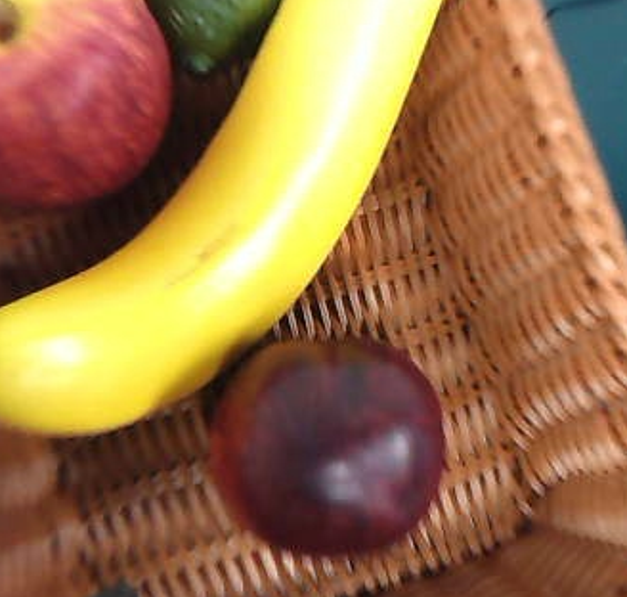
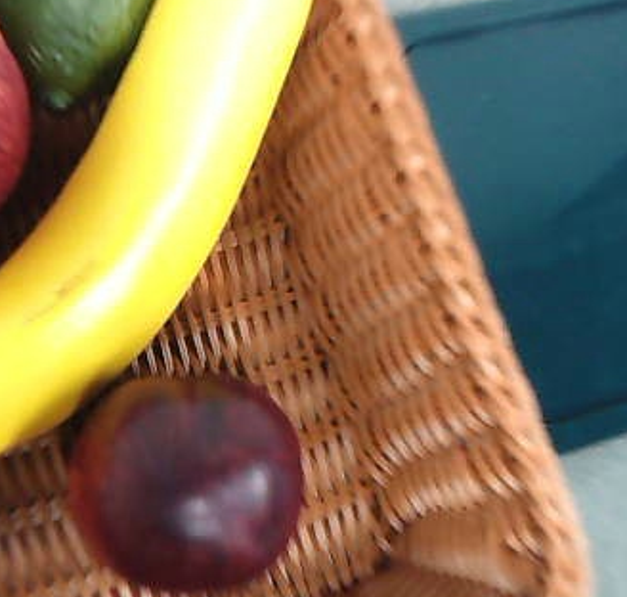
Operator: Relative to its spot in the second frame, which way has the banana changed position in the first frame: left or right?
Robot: right
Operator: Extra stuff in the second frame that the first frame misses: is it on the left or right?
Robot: right
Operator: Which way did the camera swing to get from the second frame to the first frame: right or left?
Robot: left
